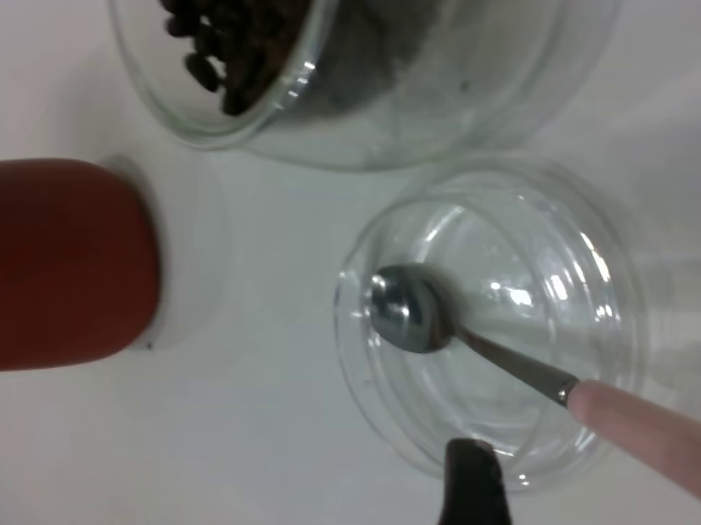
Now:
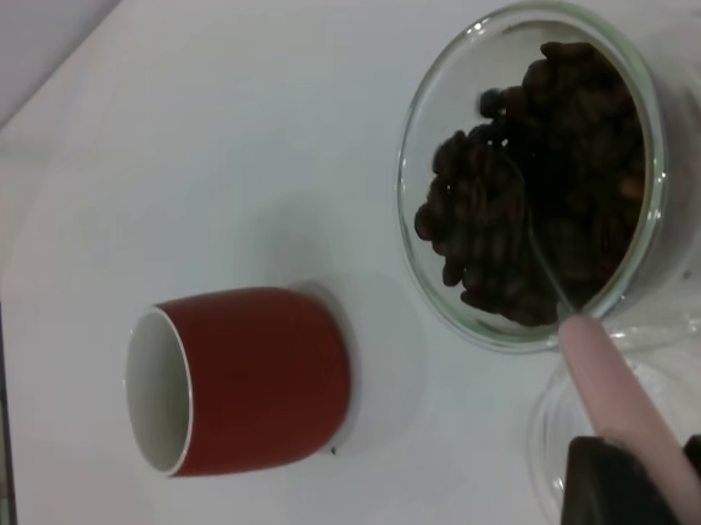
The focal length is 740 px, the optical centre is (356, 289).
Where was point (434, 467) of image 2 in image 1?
[243, 351]
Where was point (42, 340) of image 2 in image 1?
out of view
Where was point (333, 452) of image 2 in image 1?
[149, 347]
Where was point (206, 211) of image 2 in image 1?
[17, 89]
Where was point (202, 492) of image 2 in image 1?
[36, 407]
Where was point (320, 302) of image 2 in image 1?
[128, 179]
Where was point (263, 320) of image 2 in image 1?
[45, 193]
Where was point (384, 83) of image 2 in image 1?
out of view
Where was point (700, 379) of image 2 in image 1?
[487, 215]
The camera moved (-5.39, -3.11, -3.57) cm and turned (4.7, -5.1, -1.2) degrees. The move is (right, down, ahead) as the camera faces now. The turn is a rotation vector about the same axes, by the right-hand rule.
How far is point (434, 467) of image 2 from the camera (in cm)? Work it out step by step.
In image 1: (243, 351)
Lens distortion: small
With the camera's turn undone = (243, 351) rotated by (-4.7, 5.1, 1.2) degrees = (307, 410)
Disparity in x = 307 - 434 = -127 px
Pixels from centre = 307 - 356 = -49 px
Depth = (focal length × move right - pixels from centre × move ahead) / disparity = (740 × (-5.39) - (-49) × (-3.57)) / (-127) = (-3988.6 - 174.93) / (-127) = -4163.53 / (-127) = 32.8 cm
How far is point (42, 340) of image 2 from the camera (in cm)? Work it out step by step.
In image 1: out of view, so can't triangulate
Depth by eye ≈ 77.9 cm
